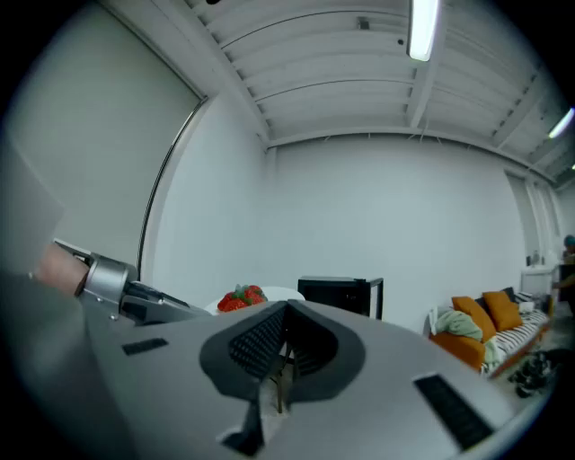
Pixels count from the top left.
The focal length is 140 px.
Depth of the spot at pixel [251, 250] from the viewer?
around 1393 mm
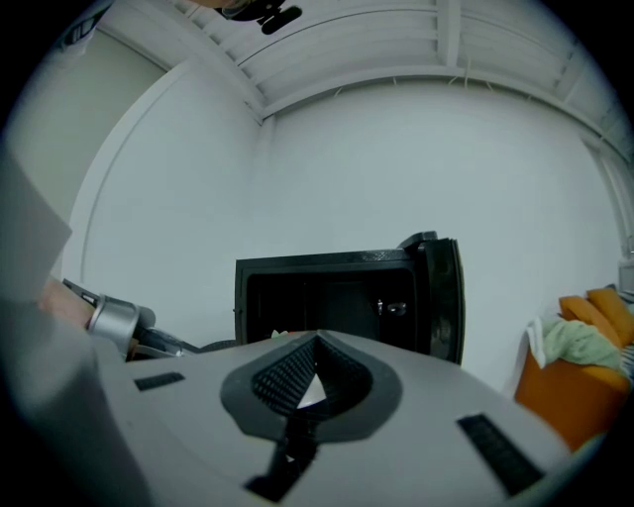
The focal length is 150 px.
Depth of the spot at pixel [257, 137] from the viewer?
around 1239 mm
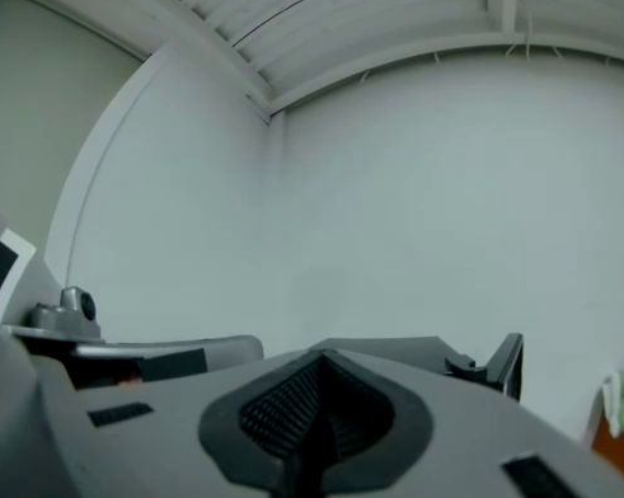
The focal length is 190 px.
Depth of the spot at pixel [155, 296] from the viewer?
around 672 mm
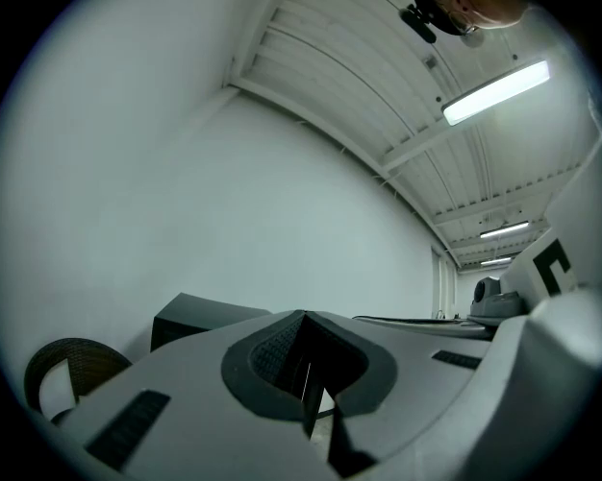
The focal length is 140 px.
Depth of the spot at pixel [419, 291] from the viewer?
around 1800 mm
